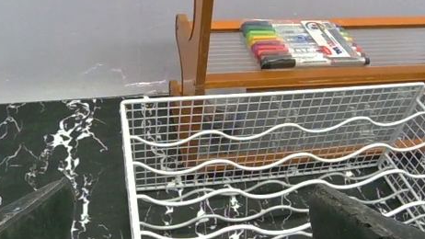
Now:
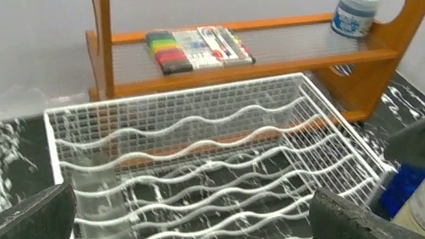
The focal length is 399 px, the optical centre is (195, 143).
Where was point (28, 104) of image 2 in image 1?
[108, 84]
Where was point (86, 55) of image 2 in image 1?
[173, 41]
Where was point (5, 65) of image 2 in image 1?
[91, 41]
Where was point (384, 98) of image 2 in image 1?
out of view
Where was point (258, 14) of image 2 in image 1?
[370, 13]
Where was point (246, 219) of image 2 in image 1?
out of view
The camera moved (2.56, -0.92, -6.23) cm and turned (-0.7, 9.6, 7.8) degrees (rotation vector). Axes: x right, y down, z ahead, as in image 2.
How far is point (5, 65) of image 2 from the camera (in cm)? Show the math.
In image 1: (91, 41)
Lens distortion: small
With the camera's turn undone = (91, 41) rotated by (0.7, -9.6, -7.8) degrees = (1, 50)
Disparity in y = 50 - 65 = -15 px
Pixels from centre = 50 - 143 = -93 px
Depth = (focal length * move down - pixels from centre * move ahead) / disparity = (399 * (-0.92) - (-93) * (-6.23)) / (-15) = (-367.08 - 579.39) / (-15) = -946.47 / (-15) = 63.1 cm
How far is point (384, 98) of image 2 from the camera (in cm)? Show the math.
In image 1: out of view, so can't triangulate
Depth by eye ~ 82.5 cm
